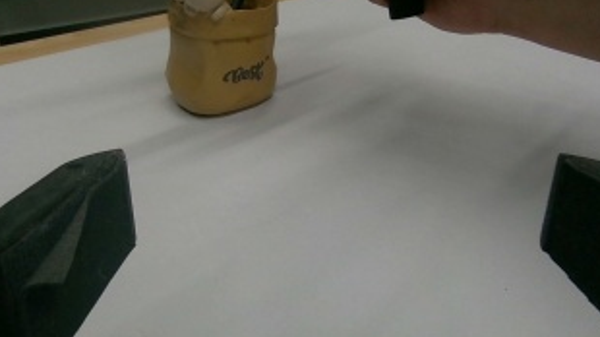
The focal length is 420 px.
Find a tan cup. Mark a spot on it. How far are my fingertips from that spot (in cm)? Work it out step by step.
Where the fingertips would meet: at (330, 173), depth ≈ 11.4 cm
Tan cup: at (221, 66), depth ≈ 29.0 cm
Forward = object depth − fingertip depth = 29.0 − 11.4 = 17.6 cm
Right of the fingertips ≈ -6.0 cm
Down from the fingertips ≈ -6.2 cm
Straight-line distance = √(forward² + right² + down²) = √(17.6² + (-6.0)² + (-6.2)²) = 19.6 cm
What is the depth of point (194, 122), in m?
0.305
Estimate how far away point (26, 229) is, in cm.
6.1
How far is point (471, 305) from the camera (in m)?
0.195
